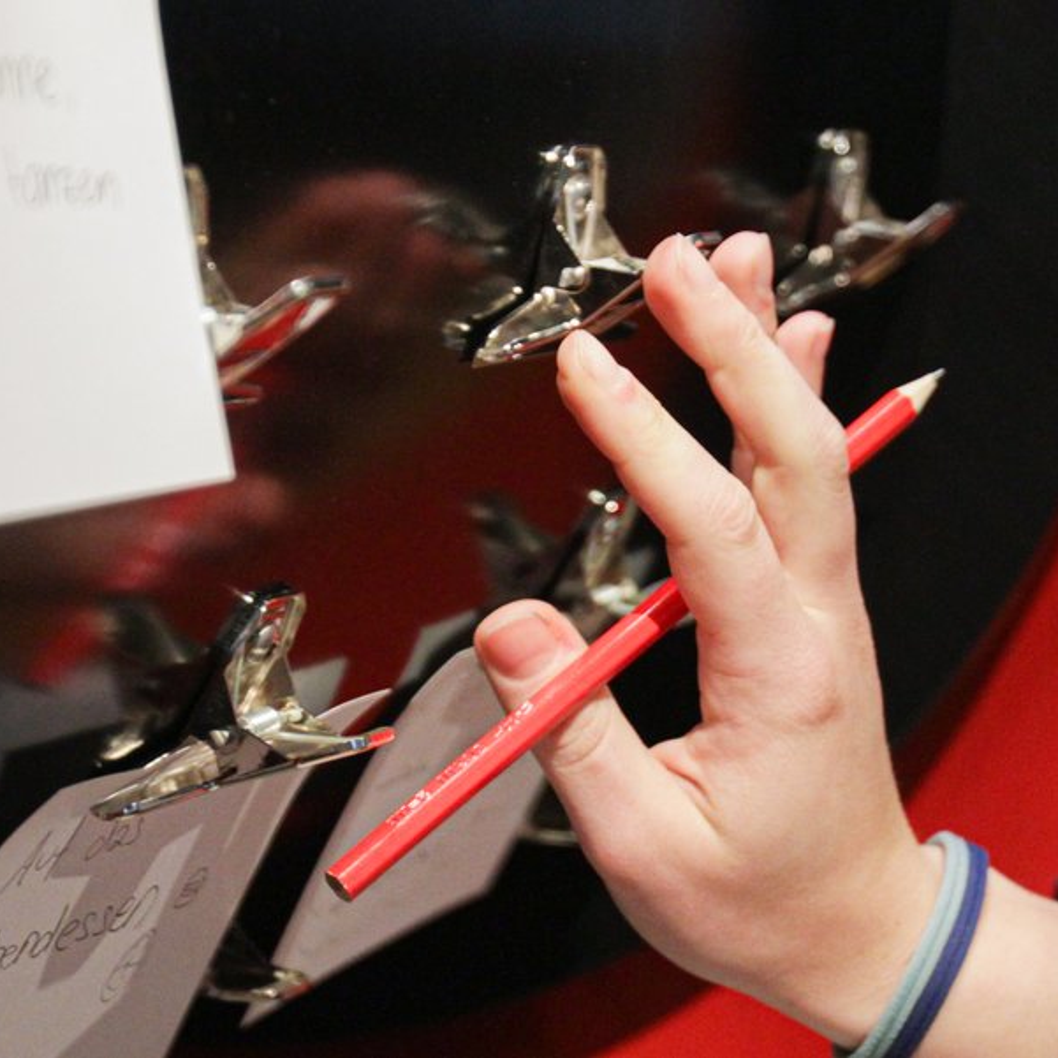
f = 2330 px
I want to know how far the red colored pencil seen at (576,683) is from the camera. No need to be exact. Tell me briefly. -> The camera is separated from the red colored pencil seen at (576,683) by 49cm.
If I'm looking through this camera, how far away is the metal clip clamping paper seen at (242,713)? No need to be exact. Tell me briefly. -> The camera is separated from the metal clip clamping paper seen at (242,713) by 48cm.
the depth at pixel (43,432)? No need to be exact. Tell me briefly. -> The range from the camera to pixel (43,432) is 44cm.
